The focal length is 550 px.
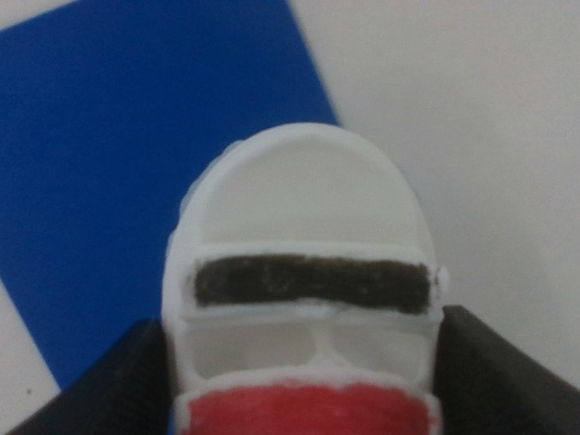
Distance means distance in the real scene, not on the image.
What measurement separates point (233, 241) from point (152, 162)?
64 mm

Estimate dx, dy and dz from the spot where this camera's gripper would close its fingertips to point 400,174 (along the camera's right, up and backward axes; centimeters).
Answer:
(3.0, 4.4, -4.5)

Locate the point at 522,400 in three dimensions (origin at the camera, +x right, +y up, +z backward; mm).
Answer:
(34, -27, -82)

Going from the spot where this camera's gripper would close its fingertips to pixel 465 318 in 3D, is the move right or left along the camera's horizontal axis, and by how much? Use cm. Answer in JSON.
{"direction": "right", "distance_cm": 3.2}

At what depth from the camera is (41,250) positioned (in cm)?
14.7

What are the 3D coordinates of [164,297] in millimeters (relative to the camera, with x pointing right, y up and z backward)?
(-22, -14, -98)

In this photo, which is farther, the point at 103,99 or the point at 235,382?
the point at 103,99

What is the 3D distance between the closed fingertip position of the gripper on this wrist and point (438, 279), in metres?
0.065

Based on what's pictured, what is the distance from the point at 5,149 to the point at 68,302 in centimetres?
4.4

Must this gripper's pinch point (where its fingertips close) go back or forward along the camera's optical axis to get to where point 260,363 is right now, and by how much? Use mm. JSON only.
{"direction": "back", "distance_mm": 31}

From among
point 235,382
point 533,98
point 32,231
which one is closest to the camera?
point 235,382

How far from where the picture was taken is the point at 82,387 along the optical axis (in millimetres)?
89

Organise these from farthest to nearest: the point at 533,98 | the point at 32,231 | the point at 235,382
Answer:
the point at 533,98 > the point at 32,231 > the point at 235,382

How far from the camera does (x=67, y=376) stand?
151 mm

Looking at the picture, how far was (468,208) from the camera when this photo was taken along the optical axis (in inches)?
6.83

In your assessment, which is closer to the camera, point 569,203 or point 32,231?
point 32,231

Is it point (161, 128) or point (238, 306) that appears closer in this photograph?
point (238, 306)

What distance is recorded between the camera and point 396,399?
0.088m

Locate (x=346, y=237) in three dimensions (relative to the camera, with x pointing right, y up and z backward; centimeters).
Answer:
(1.0, -0.3, -9.5)

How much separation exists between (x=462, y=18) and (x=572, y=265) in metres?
0.089

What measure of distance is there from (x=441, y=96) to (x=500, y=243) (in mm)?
51

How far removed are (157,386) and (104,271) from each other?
53 millimetres

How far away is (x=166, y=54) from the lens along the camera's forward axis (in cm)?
14.9

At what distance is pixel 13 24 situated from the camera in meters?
0.141

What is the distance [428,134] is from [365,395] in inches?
4.04

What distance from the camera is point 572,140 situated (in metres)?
0.178

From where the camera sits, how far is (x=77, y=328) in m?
0.151
